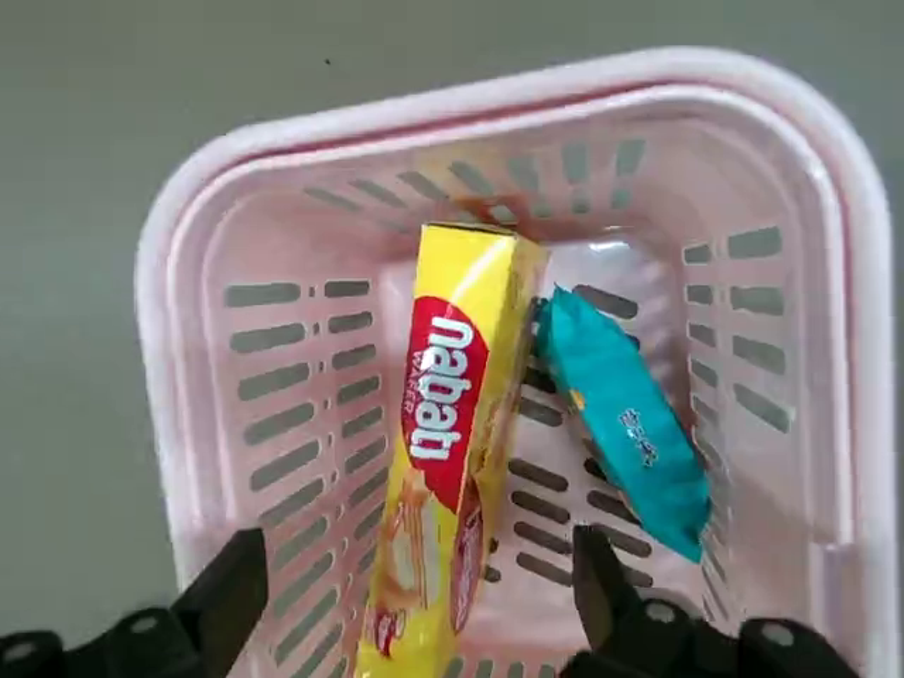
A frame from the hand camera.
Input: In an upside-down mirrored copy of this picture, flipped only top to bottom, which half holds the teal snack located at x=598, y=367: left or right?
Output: Right.
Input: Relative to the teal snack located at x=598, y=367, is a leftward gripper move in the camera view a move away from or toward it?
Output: Away from.
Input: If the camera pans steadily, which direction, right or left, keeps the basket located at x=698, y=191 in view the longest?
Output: Right.
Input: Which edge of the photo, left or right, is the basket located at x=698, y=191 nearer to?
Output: Right.
